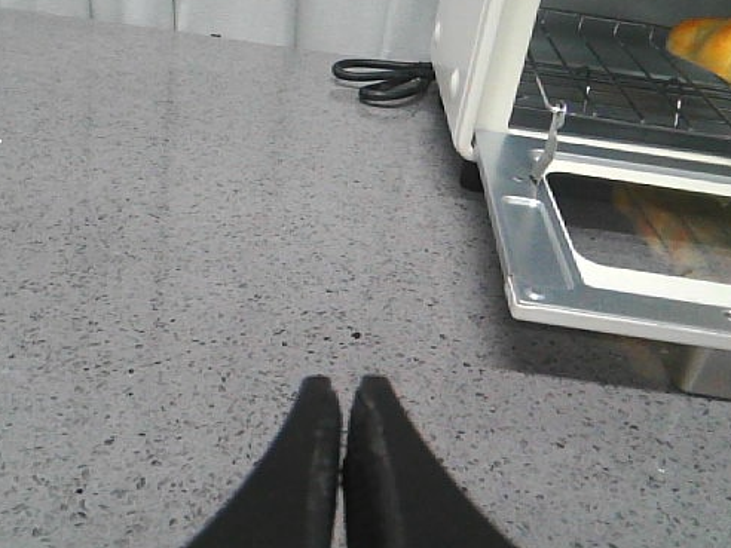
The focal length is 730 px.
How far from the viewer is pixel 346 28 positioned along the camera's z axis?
0.637 m

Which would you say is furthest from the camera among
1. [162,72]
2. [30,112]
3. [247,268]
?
[162,72]

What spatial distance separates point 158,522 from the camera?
0.210 metres

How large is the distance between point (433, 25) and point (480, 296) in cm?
37.1

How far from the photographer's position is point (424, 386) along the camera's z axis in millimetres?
273

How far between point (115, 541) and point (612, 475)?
0.156 metres

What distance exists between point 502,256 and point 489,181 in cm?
6.3

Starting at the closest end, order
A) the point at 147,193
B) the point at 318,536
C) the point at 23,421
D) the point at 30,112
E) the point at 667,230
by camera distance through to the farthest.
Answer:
the point at 318,536
the point at 23,421
the point at 147,193
the point at 667,230
the point at 30,112

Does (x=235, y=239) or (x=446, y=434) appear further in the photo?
(x=235, y=239)

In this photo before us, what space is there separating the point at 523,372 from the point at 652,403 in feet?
0.158

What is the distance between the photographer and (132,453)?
0.228 metres

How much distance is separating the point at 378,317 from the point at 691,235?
0.206 m

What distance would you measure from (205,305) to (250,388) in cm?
5.2

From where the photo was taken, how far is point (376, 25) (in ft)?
2.085

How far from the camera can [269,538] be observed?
2.72 inches

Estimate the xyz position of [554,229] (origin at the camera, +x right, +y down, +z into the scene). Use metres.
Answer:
(0.082, -0.019, 0.317)

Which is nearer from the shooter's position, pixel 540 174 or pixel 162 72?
pixel 540 174

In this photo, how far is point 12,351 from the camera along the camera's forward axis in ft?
0.850

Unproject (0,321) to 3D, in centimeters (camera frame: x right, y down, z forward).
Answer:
(-13.6, 1.7, 27.2)

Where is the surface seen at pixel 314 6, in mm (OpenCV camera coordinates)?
(-45, -236, 628)

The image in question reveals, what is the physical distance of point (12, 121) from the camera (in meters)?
0.423

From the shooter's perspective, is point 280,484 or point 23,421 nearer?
point 280,484

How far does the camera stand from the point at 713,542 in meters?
0.231
